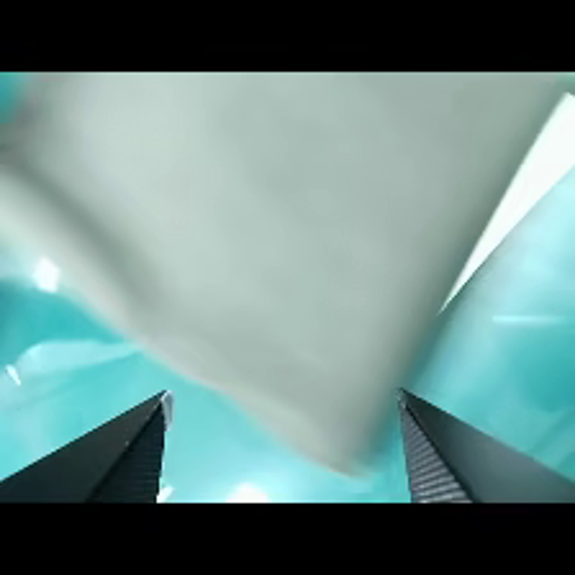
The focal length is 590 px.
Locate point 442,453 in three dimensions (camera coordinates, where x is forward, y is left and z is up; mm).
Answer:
(128, -42, -29)

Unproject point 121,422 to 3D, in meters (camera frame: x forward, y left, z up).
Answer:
(0.145, 0.031, -0.025)

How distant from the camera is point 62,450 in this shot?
0.412 feet

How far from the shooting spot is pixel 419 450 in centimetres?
14.4

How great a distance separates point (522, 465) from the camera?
0.12 m

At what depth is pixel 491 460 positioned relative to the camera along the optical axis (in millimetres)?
118

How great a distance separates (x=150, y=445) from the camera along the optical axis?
0.15m

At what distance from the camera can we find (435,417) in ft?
0.47

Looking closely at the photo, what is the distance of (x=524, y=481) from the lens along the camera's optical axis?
0.356 feet

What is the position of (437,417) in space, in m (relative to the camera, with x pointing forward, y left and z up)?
(0.142, -0.046, -0.024)

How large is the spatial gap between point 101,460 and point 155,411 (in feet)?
0.10

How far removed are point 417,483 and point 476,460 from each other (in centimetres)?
3.3

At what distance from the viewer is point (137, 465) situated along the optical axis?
14.1cm

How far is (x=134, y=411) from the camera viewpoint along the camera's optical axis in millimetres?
150
